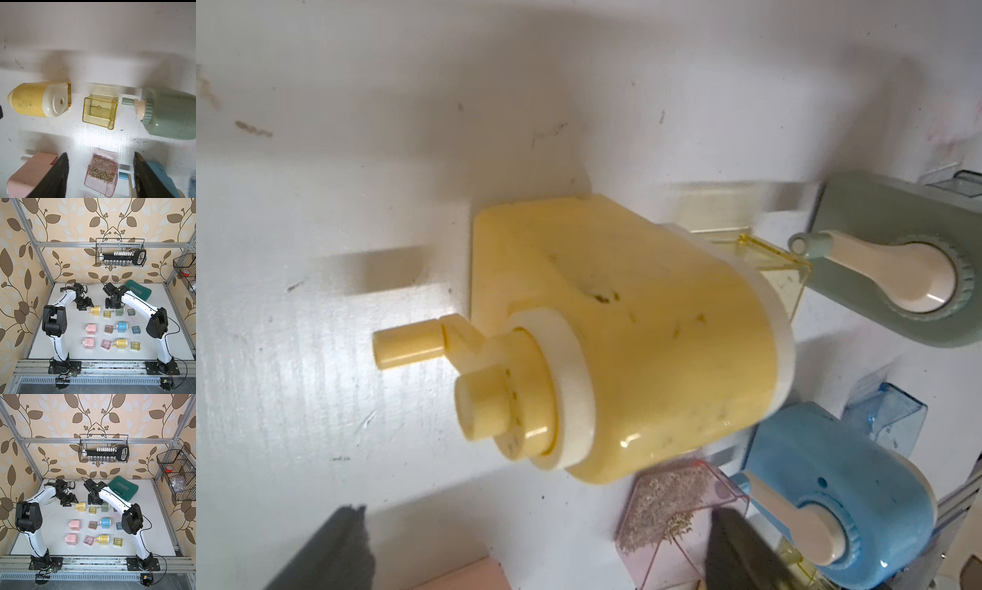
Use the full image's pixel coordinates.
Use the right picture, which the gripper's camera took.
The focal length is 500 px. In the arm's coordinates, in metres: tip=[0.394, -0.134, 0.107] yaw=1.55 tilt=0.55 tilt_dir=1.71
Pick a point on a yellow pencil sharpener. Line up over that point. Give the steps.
Yellow pencil sharpener: pixel (630, 339)
Spot straight below the gripper: (400, 322)
Error right in the picture ~ 0.031 m
Error up in the picture ~ 0.024 m, ignoring height (the point only appears below the landing spot because of the viewpoint)
Picture right, in the arm's axes = (cos(yaw), sin(yaw)) = (cos(1.55), sin(1.55)) = (0.021, 1.000)
Picture up, in the arm's axes = (-sin(yaw), cos(yaw)) = (-1.000, 0.021)
Move = error right * picture right + error up * picture up = 0.031 * (0.021, 1.000) + 0.024 * (-1.000, 0.021) = (-0.023, 0.032) m
Target = tip + move = (0.394, -0.134) + (-0.023, 0.032) = (0.371, -0.102) m
Distance to move = sqrt((-0.023)**2 + 0.032**2) = 0.039 m
Already lined up (within 0.02 m)? 0.039 >= 0.02, so no
